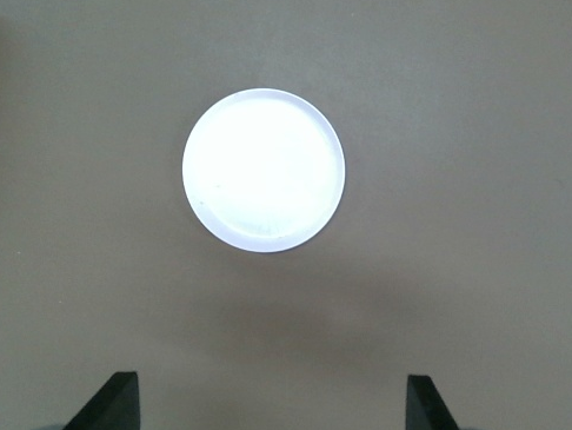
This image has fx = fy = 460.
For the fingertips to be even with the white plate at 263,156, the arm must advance 38 centimetres.
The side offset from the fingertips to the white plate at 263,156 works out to 4 centimetres left.
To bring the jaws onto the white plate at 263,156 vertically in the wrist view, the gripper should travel 9 centimetres up.
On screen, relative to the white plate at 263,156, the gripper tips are lower.
